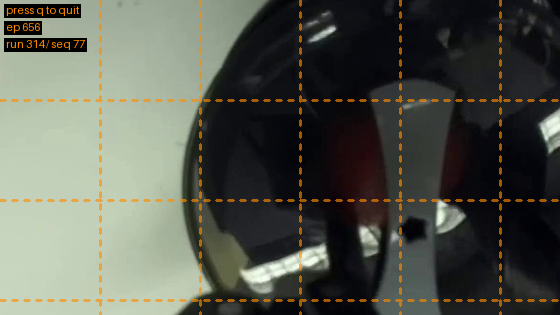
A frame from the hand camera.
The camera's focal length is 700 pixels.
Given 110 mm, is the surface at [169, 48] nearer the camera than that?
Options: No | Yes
No
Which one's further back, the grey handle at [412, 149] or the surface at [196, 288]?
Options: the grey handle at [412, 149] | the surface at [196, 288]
the surface at [196, 288]
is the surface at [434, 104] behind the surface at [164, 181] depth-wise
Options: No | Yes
No
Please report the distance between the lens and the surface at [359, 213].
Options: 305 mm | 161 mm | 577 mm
161 mm
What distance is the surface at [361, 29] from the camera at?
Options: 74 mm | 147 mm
147 mm
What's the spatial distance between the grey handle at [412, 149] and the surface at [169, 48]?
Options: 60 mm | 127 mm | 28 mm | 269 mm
127 mm
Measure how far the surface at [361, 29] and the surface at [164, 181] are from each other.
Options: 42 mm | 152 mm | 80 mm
152 mm
